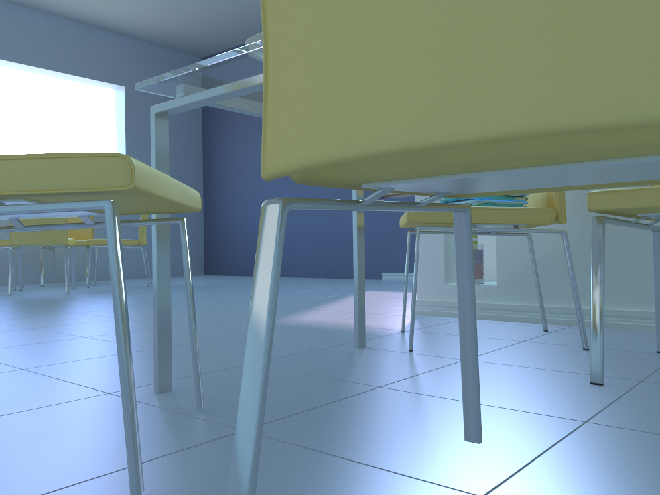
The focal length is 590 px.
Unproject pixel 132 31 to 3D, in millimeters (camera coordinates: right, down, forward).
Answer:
(-1994, -2177, 5997)

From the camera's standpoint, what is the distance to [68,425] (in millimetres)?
936

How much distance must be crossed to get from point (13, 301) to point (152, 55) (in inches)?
149

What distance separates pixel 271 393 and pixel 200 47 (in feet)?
19.8

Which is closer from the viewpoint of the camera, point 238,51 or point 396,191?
point 396,191

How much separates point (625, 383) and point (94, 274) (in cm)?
513

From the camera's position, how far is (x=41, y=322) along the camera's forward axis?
7.71 feet

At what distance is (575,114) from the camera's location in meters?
0.32

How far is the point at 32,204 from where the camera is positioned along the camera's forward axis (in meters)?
0.64

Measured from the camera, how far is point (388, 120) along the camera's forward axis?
39 centimetres

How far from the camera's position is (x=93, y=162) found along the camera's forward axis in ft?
2.10

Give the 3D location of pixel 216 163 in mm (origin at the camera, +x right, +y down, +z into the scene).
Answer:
(-1273, -949, 6681)

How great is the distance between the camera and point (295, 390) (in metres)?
1.15

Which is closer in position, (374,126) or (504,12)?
(504,12)

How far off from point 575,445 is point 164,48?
6525 mm

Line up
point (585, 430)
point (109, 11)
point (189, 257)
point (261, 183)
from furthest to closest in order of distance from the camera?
1. point (261, 183)
2. point (109, 11)
3. point (189, 257)
4. point (585, 430)

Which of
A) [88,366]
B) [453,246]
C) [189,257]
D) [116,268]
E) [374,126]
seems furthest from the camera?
[453,246]

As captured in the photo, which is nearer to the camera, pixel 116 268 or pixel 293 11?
pixel 293 11

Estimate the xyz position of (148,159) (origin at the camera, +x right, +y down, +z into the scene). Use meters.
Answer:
(-1.92, -0.93, 6.30)

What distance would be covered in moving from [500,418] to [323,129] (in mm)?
679

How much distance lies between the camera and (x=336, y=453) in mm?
788

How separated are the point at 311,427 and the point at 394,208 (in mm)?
435

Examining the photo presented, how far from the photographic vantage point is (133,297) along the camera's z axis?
143 inches
